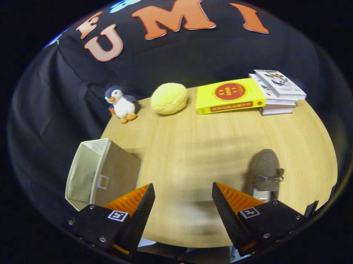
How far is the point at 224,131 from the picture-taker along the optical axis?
39.0 centimetres

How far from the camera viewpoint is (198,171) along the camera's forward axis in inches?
13.02

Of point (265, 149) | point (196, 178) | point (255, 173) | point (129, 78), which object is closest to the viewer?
point (255, 173)

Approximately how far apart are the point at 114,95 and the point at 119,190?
493 mm

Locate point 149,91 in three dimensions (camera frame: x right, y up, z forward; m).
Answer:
(-0.191, 0.330, 0.790)

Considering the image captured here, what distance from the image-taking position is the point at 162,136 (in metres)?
0.47

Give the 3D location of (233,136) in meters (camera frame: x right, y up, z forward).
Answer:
(0.185, -0.016, 0.364)

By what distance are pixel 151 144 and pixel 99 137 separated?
0.80 meters

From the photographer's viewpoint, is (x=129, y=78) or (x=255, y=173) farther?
(x=129, y=78)

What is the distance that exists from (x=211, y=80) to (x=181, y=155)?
1.690 ft

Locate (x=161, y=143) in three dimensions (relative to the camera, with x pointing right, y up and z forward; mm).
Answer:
(-58, -50, 452)

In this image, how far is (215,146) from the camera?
0.36m

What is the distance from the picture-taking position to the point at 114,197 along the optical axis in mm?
255

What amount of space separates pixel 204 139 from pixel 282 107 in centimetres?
35.0

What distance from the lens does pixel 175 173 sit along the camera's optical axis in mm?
351

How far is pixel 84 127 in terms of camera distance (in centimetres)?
84.9

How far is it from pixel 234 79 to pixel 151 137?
1.841 feet

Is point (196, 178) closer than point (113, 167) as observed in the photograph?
No

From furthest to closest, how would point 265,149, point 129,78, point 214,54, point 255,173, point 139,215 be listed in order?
point 129,78 → point 214,54 → point 265,149 → point 255,173 → point 139,215

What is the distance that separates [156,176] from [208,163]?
0.17 m

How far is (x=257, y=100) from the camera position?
34.5cm

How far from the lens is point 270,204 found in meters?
0.06

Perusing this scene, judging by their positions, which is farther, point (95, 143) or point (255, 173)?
point (95, 143)
